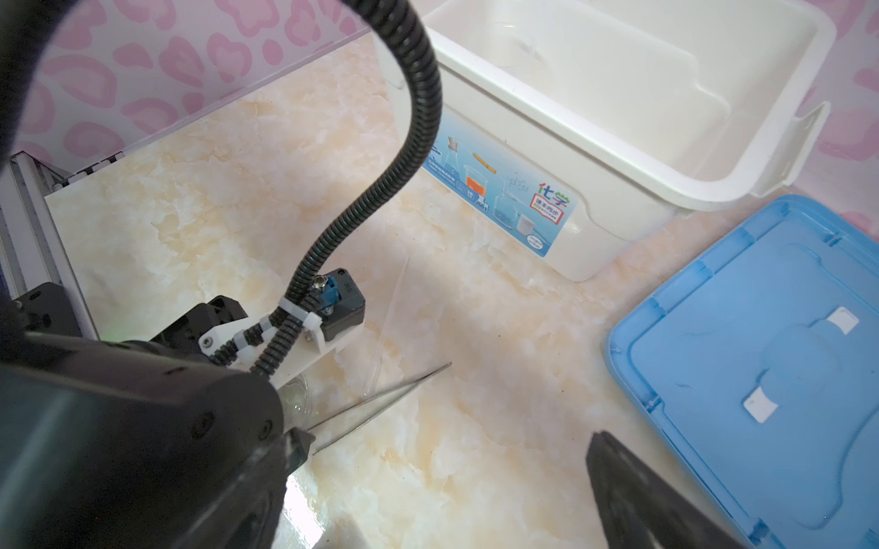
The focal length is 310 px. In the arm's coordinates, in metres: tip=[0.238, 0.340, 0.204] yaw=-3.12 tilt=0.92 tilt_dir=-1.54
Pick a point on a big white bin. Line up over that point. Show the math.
Big white bin: pixel (645, 98)
Spot straight below the gripper: (435, 442)
Offset right in the image ≈ 0.230 m
Offset up in the image ≈ 0.314 m
Image right, in the arm's axes = (cos(yaw), sin(yaw)) = (cos(-3.12), sin(-3.12)) = (-1.000, -0.022)
Image up, in the arm's axes = (-sin(yaw), cos(yaw)) = (0.022, -1.000)
Move = offset right * image right + offset up * image up = 0.230 * (-1.000, -0.022) + 0.314 * (0.022, -1.000) = (-0.223, -0.319) m
Target = tip + move = (0.238, 0.340) + (-0.223, -0.319) = (0.015, 0.021) m
Length of the move = sqrt((-0.223)^2 + (-0.319)^2) = 0.389 m
Lined up before the move (within 0.02 m)? 0.389 >= 0.02, so no
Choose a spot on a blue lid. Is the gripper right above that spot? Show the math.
Blue lid: pixel (749, 344)
Spot straight below the gripper: (435, 442)
Offset right in the image ≈ 0.307 m
Offset up in the image ≈ 0.079 m
Image right, in the arm's axes = (cos(yaw), sin(yaw)) = (cos(-3.12), sin(-3.12)) = (-1.000, -0.022)
Image up, in the arm's axes = (-sin(yaw), cos(yaw)) = (0.022, -1.000)
Move = offset right * image right + offset up * image up = 0.307 * (-1.000, -0.022) + 0.079 * (0.022, -1.000) = (-0.305, -0.086) m
Target = tip + move = (0.238, 0.340) + (-0.305, -0.086) = (-0.067, 0.254) m
Length of the move = sqrt((-0.305)^2 + (-0.086)^2) = 0.317 m
Lined up (within 0.02 m)? 0.317 >= 0.02, so no
